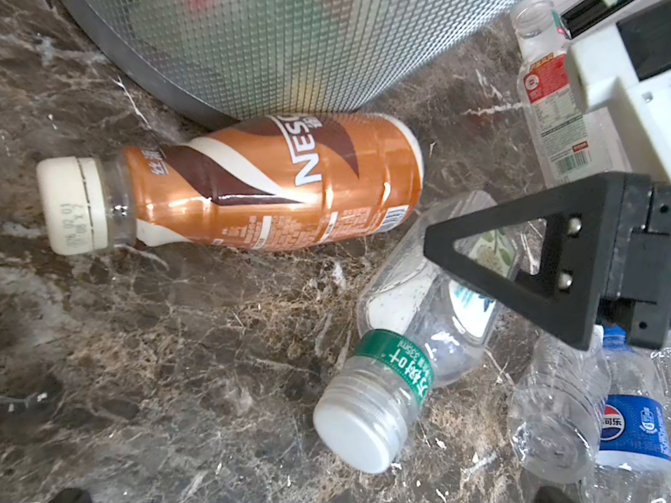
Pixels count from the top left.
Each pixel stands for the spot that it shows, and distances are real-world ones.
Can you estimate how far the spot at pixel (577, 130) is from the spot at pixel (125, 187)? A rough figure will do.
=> 42 cm
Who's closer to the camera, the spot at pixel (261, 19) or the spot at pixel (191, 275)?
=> The spot at pixel (261, 19)
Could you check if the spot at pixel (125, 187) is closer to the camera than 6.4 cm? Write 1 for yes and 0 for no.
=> 0
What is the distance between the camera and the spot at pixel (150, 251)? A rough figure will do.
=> 19 cm
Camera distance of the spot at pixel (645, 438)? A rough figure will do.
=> 34 cm
